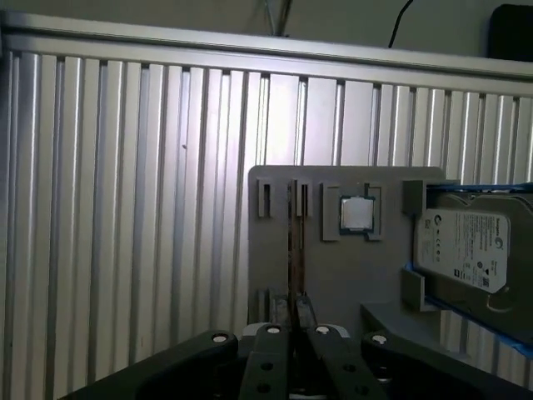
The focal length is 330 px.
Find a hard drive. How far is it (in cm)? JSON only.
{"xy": [466, 242], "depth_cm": 26.5}
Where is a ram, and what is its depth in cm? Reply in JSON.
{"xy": [293, 242], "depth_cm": 33.1}
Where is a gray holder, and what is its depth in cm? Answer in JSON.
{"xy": [333, 279], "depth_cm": 33.7}
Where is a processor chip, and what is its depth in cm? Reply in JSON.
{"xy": [357, 213], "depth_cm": 32.5}
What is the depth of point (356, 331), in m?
0.342
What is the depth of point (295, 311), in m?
0.137
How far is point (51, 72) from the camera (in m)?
0.313
